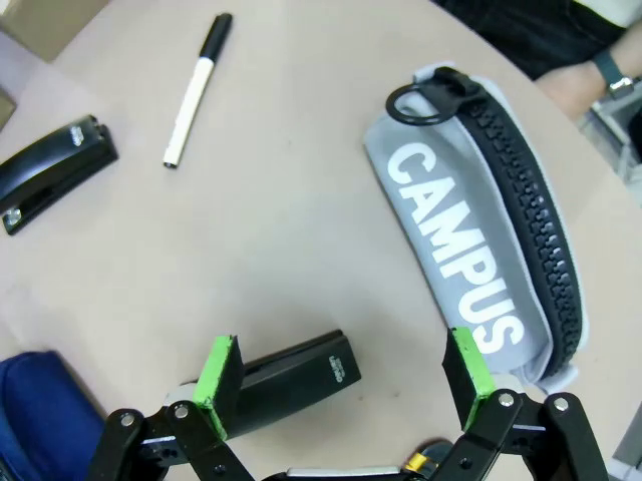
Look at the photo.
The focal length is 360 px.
- Quick one: depth of the spot at (x=450, y=265), in m? Number only.
= 0.241
- Depth estimate for the spot at (x=351, y=199), please. Use m. Number only.
= 0.260
- 0.1 m — is the spot at (x=179, y=324) closer than that to the camera? Write 1 for yes and 0 for no.
= 0
- Farther one, the spot at (x=520, y=98) or the spot at (x=207, y=191)?
= spot at (x=520, y=98)
- is the spot at (x=404, y=341) nearer to camera compared to the spot at (x=547, y=27)
Write 1 for yes and 0 for no.
= 1
